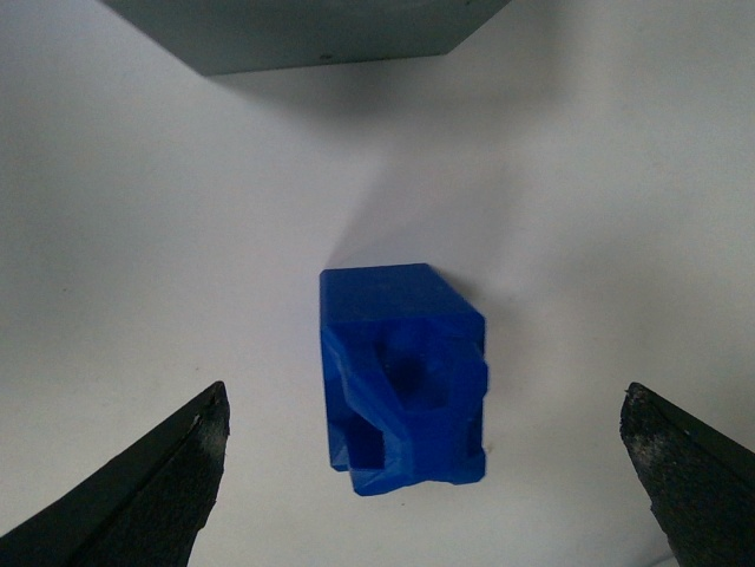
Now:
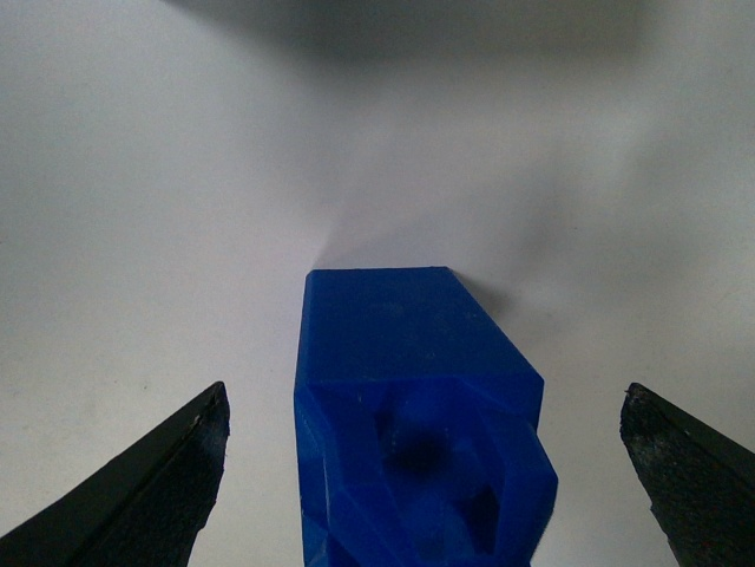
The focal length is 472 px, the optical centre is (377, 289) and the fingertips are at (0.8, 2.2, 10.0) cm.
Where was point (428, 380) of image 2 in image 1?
[406, 319]
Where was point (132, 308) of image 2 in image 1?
[187, 306]
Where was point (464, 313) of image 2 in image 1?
[435, 287]
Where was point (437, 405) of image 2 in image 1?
[412, 335]
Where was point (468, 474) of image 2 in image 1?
[438, 383]
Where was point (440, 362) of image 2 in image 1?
[414, 310]
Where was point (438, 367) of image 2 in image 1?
[412, 312]
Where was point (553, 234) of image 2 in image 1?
[507, 234]
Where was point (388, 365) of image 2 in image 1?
[380, 312]
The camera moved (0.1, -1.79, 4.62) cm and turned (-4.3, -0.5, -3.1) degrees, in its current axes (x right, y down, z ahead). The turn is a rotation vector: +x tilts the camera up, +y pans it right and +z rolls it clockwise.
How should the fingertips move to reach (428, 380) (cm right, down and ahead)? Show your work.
Same point in image 1: (406, 319)
Lens distortion: small
Corrected for the turn = (406, 319) rotated by (4.3, 0.5, 3.1) degrees = (409, 285)
Disparity in y = 285 − 380 = -95 px
Pixels from centre = 285 − 289 = -4 px
Depth = (focal length × move down − pixels from centre × move ahead) / disparity = (472 × (-1.79) − (-4) × 4.62) / (-95) = (-844.88 − (-18.48)) / (-95) = -826.4 / (-95) = 8.7 cm
Right of the camera = (x − centre x) × depth / focal length = (428 − 377) × 8.7 / 472 = 0.9 cm
Down from the camera = (y − centre y) × depth / focal length = (380 − 289) × 8.7 / 472 = 1.7 cm
From the fingertips = (right, down, depth) − fingertips = (0.9, 1.7, 8.7) − (0.8, 2.2, 10.0) = (0.1, -0.5, -1.3) cm
Between the fingers? maybe
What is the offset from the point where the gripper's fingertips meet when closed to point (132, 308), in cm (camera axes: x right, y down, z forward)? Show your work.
Same point in image 1: (187, 306)
Lens distortion: small
Corrected for the turn = (187, 306) rotated by (4.3, 0.5, 3.1) degrees = (192, 260)
Disparity in x = 192 − 132 = 60 px
Pixels from centre = 192 − 377 = -185 px
Depth = (focal length × move right − pixels from centre × move ahead) / disparity = (472 × 0.1 − (-185) × 4.62) / 60 = (47.2 − (-854.7)) / 60 = 901.9 / 60 = 15.0 cm
Right of the camera = (x − centre x) × depth / focal length = (132 − 377) × 15.0 / 472 = -7.8 cm
Down from the camera = (y − centre y) × depth / focal length = (308 − 289) × 15.0 / 472 = 0.6 cm
From the fingertips = (right, down, depth) − fingertips = (-7.8, 0.6, 15.0) − (0.8, 2.2, 10.0) = (-8.6, -1.6, 5.0) cm
Between the fingers? no
